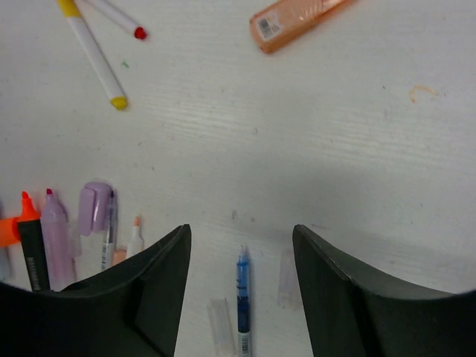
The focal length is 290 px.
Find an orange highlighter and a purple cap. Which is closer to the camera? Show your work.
Orange highlighter: at (28, 221), depth ≈ 27.0 cm
Purple cap: at (94, 193), depth ≈ 24.4 cm
Depths: 24.4 < 27.0
Answer: purple cap
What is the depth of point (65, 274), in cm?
26.7
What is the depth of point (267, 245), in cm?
21.9
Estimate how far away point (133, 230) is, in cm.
24.6
